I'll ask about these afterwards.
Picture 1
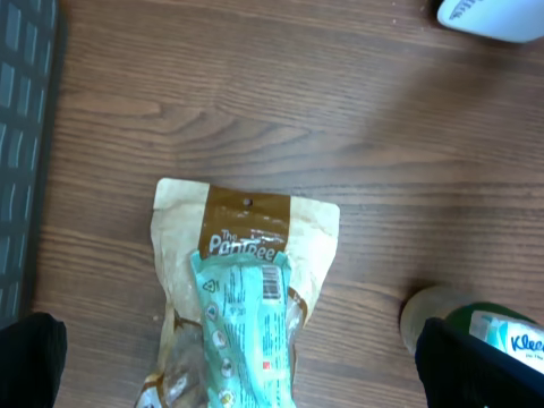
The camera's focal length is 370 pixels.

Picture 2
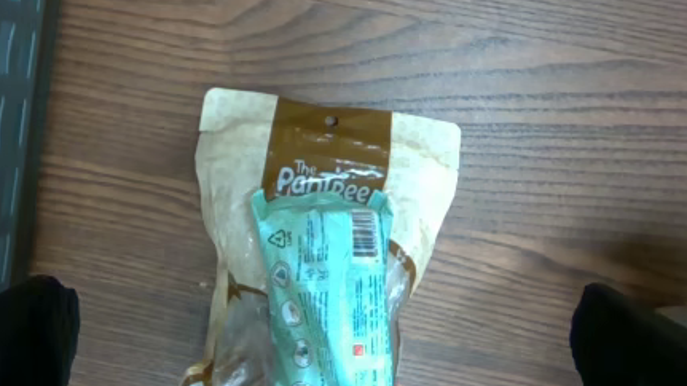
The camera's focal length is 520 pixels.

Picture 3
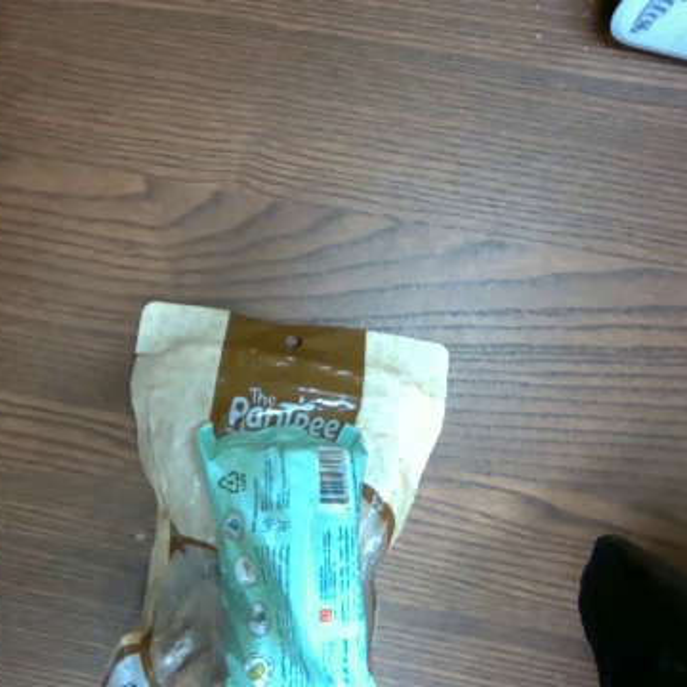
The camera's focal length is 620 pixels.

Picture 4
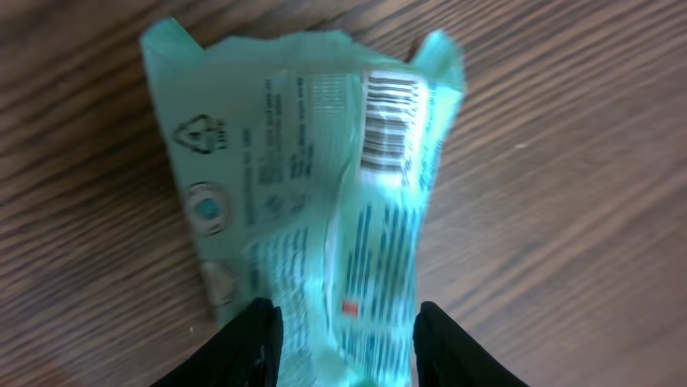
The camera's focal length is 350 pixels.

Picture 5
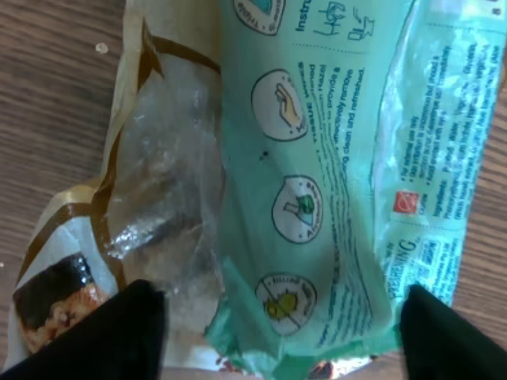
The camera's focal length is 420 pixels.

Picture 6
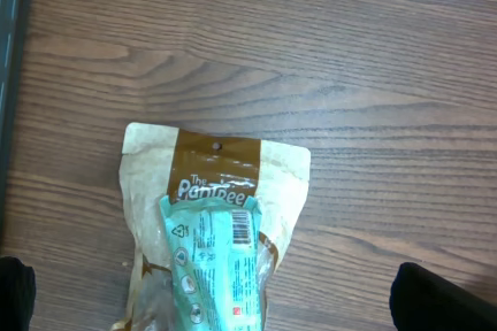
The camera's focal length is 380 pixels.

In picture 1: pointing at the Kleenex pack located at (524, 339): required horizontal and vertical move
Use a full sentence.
The planar move that aligns the end effector with the Kleenex pack located at (524, 339) is 16.0 centimetres to the right and 8.4 centimetres down.
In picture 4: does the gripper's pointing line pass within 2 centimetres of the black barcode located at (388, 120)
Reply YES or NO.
NO
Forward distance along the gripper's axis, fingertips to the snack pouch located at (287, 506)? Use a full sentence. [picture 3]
For the fingertips to be even with the snack pouch located at (287, 506), the arm must advance 13.6 centimetres.
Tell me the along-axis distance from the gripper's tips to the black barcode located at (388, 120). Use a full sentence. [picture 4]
The forward offset of the black barcode located at (388, 120) from the gripper's fingertips along the gripper's axis is 1.3 centimetres.
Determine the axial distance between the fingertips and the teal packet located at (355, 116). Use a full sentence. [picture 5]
Moving straight along its axis, the tool tip reaches the level of the teal packet located at (355, 116) after 1.5 centimetres.
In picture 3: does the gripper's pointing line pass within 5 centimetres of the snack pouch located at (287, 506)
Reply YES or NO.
NO
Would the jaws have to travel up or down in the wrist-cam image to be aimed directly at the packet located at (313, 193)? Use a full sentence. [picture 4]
Going by the hand-eye camera, the hand must shift toward the packet located at (313, 193) up.
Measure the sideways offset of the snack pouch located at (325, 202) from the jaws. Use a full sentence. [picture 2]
Lining my fingers up with the snack pouch located at (325, 202) takes a sideways move of 0.4 centimetres to the right.
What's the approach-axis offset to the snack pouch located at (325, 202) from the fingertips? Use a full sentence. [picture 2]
The approach depth from the fingertips to the snack pouch located at (325, 202) is about 15.9 centimetres.
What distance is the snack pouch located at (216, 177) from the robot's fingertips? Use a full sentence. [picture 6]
The distance separating the snack pouch located at (216, 177) from the fingertips is 19.6 centimetres.
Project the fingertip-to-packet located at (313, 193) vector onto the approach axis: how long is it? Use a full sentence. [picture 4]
In the gripper's forward direction, the gap from the tips to the packet located at (313, 193) measures 1.1 centimetres.
